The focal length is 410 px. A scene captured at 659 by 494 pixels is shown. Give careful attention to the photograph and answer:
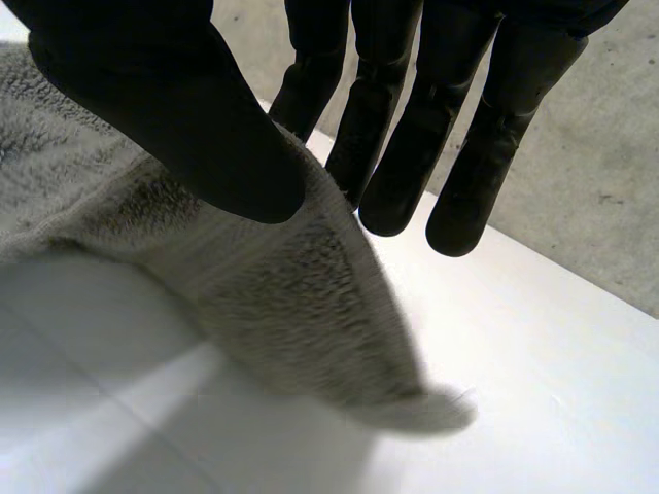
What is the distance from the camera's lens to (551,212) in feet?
1.836

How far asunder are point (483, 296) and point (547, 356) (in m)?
0.067

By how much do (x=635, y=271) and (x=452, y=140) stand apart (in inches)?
11.88

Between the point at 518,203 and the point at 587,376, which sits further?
the point at 518,203

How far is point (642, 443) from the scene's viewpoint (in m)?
0.277

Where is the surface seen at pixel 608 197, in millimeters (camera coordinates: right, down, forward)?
(371, -61, 528)

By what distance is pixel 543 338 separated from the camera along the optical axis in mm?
333

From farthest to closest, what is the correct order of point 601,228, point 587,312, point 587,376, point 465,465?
point 601,228 > point 587,312 > point 587,376 > point 465,465

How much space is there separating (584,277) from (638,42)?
299 millimetres

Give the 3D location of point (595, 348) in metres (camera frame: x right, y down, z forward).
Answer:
(0.243, 0.094, 0.361)

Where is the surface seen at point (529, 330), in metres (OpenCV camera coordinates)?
(0.169, 0.072, 0.334)

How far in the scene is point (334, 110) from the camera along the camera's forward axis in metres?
0.646

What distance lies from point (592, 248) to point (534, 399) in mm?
376

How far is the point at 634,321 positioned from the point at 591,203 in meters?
0.159

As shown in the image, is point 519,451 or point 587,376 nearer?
point 519,451

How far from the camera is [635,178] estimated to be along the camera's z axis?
20.08 inches

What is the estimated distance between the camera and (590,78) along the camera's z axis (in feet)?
1.643

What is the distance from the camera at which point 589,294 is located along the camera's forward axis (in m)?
0.496

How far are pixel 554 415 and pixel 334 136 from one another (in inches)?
19.80

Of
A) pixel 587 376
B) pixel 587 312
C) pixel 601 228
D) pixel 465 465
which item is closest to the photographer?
pixel 465 465

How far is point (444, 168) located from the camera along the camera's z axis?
600mm

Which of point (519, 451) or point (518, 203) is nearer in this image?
point (519, 451)

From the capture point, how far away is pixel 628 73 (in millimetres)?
485
